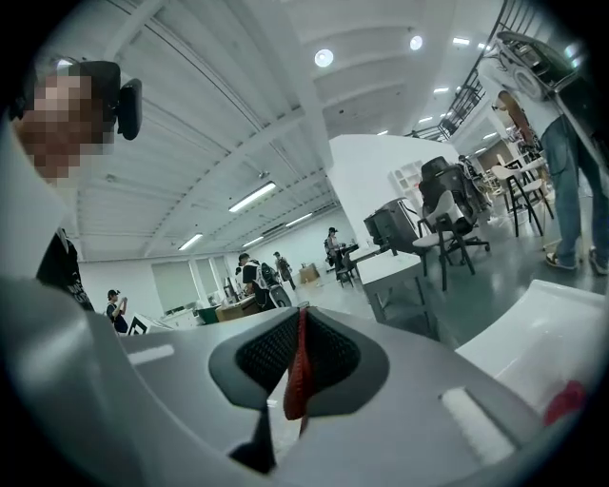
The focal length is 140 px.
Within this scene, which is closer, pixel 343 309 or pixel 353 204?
pixel 343 309

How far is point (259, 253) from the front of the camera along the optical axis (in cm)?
555.0

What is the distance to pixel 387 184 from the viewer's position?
3.16 m

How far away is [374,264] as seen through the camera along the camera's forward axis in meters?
1.15

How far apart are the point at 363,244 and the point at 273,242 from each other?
11.976 ft

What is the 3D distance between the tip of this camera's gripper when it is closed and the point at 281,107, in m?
2.21

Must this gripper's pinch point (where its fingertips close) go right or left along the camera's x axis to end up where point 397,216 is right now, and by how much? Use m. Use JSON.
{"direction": "right", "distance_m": 1.514}

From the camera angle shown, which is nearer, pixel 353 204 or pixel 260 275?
pixel 260 275

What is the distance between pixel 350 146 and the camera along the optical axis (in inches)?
135.61

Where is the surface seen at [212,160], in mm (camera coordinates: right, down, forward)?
(-1396, -1167, 1803)

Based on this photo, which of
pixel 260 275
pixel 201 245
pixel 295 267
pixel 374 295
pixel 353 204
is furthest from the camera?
pixel 295 267

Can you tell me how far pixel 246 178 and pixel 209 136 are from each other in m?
1.18

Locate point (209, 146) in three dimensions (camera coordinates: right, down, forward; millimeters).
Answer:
(-1301, -1250, 1557)

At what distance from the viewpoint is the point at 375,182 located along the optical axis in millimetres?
3211

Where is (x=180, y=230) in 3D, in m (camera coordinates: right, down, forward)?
(-3.299, -0.177, 3.104)

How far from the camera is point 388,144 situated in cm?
318.6

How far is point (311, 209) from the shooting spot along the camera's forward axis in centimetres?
503.6

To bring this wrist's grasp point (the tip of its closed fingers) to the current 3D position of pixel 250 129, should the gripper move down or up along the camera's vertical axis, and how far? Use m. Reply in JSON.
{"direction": "up", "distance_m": 1.522}

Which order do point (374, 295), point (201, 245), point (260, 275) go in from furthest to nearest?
point (201, 245)
point (260, 275)
point (374, 295)

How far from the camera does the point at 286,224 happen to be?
17.079ft

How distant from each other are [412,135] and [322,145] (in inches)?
216.11

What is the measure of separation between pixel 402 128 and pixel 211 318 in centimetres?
1194.7

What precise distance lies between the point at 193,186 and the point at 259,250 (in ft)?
12.35

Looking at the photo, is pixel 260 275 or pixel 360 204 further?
pixel 360 204

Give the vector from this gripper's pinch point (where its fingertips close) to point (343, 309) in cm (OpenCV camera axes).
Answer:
(63.2, 113.9, 207.5)

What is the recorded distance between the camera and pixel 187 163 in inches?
63.15

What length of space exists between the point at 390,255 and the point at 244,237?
15.636ft
